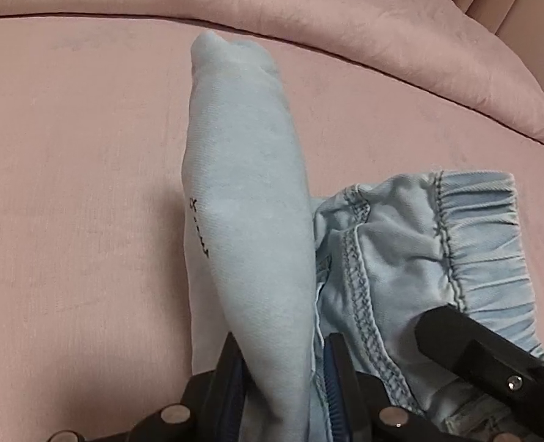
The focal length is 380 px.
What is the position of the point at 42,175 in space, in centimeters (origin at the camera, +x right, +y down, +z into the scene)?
(-16.2, -3.5, 23.1)

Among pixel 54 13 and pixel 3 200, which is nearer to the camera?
pixel 3 200

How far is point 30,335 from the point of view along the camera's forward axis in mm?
167

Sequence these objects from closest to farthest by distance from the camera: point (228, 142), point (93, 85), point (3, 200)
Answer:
point (228, 142), point (3, 200), point (93, 85)

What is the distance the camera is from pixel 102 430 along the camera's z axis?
0.152 metres

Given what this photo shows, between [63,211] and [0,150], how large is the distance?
0.087m

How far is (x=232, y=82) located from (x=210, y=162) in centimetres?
3.8

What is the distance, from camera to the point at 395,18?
497 millimetres

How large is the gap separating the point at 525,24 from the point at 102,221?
173.2 centimetres

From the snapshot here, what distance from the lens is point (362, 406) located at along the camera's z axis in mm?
78

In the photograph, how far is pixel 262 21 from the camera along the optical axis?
17.27 inches

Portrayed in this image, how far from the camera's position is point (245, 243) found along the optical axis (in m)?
0.107

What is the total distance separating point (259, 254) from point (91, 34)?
0.395 metres

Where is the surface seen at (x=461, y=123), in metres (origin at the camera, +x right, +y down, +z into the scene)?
(0.295, -0.159, 0.529)

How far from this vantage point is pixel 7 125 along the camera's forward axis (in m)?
0.247

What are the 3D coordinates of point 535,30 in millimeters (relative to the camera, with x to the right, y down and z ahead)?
(1067, -820, 1135)

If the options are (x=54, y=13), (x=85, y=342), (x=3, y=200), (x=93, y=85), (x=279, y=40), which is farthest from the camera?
(x=279, y=40)

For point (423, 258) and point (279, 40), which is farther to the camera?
point (279, 40)

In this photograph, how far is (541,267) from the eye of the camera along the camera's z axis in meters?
0.373

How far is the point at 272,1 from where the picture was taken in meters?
0.426

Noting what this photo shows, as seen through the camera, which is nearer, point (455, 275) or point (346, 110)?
point (455, 275)

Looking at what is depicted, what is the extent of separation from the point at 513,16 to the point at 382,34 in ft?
4.350

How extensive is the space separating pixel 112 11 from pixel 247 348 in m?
0.459
